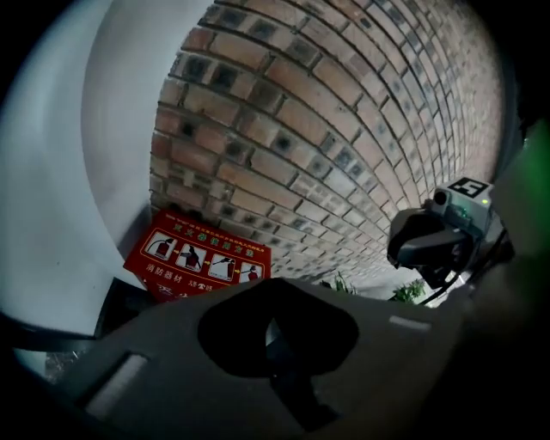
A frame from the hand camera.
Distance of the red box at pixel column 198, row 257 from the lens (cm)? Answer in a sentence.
Along the camera's viewing axis, the red box at pixel column 198, row 257 is 28.8 centimetres out.
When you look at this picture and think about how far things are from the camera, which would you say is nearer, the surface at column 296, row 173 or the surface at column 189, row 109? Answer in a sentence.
Between the surface at column 296, row 173 and the surface at column 189, row 109, the one more in the foreground is the surface at column 189, row 109.
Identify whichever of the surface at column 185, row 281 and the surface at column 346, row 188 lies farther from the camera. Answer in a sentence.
Of the surface at column 185, row 281 and the surface at column 346, row 188, the one with the larger depth is the surface at column 346, row 188.
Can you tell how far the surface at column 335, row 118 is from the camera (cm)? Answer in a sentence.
The surface at column 335, row 118 lies at roughly 22.5 centimetres from the camera.
